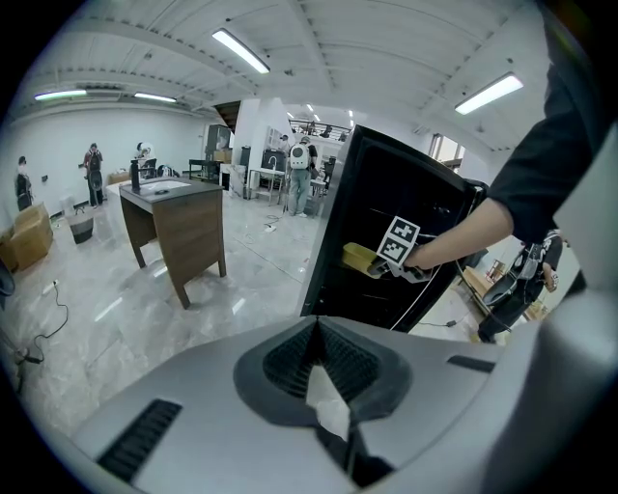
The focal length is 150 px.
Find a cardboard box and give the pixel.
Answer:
(27, 237)

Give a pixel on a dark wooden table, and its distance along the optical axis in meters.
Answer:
(178, 217), 0.587 meters

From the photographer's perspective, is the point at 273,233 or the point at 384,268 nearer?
the point at 384,268

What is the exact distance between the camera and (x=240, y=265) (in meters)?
1.32

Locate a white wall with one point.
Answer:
(58, 134)

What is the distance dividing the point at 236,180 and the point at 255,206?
974 mm

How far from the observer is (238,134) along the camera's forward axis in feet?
10.15

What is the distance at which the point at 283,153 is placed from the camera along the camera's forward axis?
317.3 centimetres

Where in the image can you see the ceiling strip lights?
(239, 50)

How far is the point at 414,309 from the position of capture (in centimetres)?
41.7

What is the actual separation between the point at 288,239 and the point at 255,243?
455mm

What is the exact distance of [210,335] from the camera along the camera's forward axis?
70.7 centimetres

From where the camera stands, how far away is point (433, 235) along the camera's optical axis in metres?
0.37

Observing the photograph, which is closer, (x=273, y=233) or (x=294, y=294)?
(x=294, y=294)

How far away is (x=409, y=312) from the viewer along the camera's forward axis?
1.411ft

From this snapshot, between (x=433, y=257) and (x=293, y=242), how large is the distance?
1.75 metres

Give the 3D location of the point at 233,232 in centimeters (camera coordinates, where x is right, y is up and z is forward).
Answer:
(-105.2, 19.0, 182.9)

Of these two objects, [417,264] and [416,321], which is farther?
[416,321]

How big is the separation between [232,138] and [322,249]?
5.56m

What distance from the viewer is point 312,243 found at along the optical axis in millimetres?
2025

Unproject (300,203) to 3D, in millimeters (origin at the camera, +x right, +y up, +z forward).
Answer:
(-203, 852, 2807)
